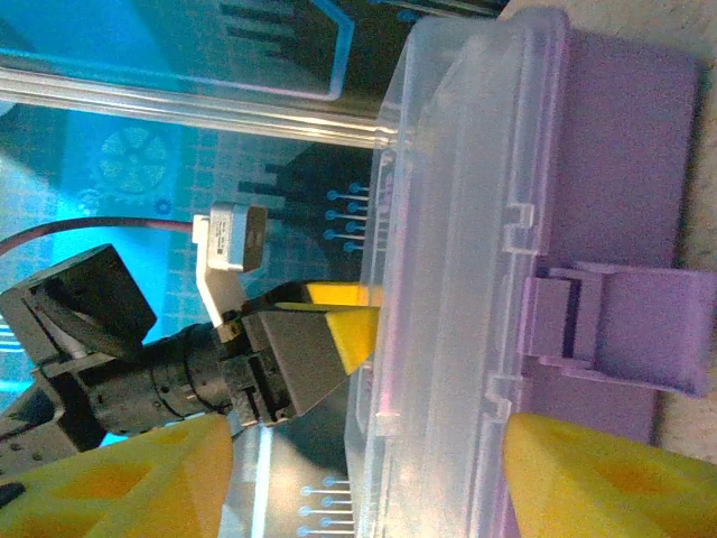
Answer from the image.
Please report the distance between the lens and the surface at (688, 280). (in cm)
15.9 centimetres
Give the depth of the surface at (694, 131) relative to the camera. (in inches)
7.7 inches
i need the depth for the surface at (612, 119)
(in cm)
18.6 centimetres
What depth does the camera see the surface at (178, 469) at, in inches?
2.7 inches
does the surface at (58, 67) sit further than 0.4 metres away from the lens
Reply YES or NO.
YES
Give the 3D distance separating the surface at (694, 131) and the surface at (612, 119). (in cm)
4.4 centimetres
